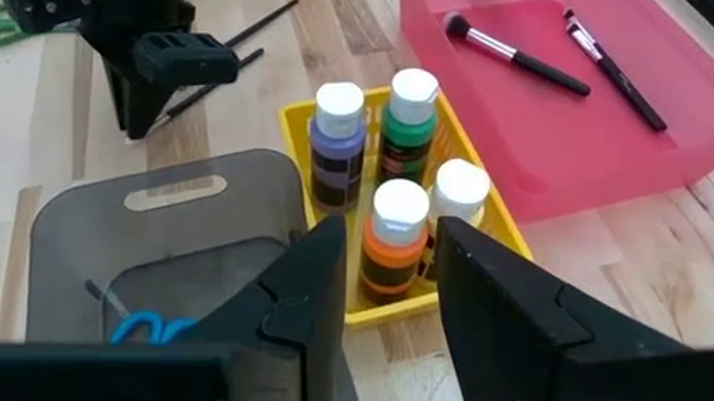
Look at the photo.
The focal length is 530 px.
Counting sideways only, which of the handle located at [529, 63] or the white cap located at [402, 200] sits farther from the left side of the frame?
the handle
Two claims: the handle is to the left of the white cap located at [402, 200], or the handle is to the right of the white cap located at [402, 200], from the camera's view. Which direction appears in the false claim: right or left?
left
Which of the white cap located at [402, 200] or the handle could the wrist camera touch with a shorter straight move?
the white cap
